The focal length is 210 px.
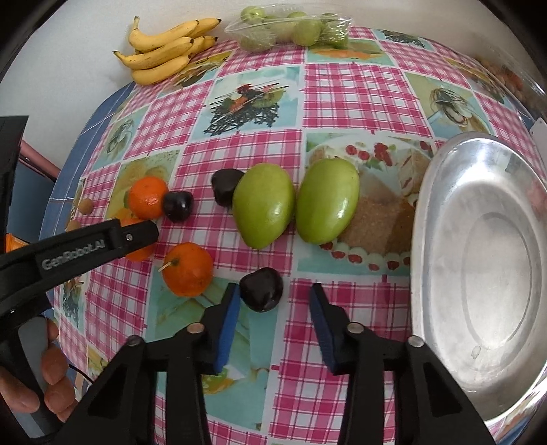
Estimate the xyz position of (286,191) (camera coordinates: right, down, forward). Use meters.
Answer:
(0.008, -0.026, 0.121)

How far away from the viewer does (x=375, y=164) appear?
5.61 inches

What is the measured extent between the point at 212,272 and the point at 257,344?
0.058m

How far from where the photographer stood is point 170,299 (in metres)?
0.152

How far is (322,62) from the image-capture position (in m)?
0.192

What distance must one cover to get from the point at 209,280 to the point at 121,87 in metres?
0.692

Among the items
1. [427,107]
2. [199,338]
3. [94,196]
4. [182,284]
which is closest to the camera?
[199,338]

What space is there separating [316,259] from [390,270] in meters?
0.052

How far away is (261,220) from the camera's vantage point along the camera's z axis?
121mm

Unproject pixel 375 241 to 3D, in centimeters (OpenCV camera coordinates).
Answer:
(6.9, 0.4, 12.8)

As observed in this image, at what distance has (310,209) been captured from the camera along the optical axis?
11.6cm

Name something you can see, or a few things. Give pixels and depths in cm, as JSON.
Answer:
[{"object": "dark plum", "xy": [261, 289], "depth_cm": 11.9}, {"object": "stemmed tangerine", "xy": [187, 270], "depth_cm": 12.4}]

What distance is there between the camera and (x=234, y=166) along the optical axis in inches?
6.80

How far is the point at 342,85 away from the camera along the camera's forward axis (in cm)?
17.4

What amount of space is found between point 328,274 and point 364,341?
6.5 cm

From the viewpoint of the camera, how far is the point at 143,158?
215 millimetres

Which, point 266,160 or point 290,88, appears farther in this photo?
point 290,88

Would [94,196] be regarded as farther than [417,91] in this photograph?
Yes
